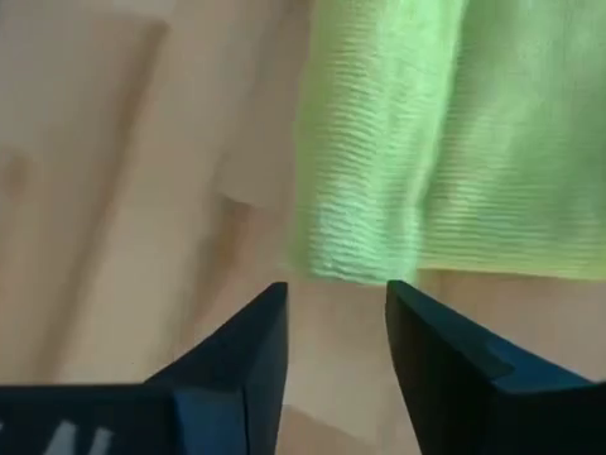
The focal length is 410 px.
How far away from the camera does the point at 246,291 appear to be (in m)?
0.152

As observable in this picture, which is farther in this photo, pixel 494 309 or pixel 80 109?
pixel 80 109

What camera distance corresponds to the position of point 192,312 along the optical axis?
0.514ft

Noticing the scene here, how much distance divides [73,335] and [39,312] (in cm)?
1.9

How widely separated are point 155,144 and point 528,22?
0.454 feet

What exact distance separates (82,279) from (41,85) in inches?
3.38

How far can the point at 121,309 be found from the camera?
0.536ft

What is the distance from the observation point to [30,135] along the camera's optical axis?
0.174m

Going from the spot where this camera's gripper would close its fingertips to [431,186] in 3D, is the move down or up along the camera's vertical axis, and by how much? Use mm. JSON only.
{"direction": "up", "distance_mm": 33}

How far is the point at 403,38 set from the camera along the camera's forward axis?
126 mm

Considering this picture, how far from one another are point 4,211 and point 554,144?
0.715 feet

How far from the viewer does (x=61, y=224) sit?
0.559 feet

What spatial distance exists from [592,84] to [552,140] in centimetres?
2.1

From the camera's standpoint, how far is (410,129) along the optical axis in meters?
0.128

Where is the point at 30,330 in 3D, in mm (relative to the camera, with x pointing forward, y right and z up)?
(173, -117, -44)

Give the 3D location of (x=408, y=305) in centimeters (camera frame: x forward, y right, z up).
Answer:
(8.8, 2.3, -1.7)

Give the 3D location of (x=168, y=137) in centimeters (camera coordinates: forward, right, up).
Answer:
(16.0, -5.3, 3.5)

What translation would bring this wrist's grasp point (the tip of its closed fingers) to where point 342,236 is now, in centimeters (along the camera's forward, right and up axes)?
(0.8, 0.2, 1.6)

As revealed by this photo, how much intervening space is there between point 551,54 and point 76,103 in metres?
0.179

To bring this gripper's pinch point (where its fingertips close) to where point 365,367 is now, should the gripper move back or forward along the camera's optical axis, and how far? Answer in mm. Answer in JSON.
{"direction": "forward", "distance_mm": 33}

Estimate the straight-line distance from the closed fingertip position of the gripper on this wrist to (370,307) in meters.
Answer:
0.037

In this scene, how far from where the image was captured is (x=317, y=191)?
0.392ft

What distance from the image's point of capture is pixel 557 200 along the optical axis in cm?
13.0

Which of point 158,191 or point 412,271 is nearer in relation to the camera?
point 412,271
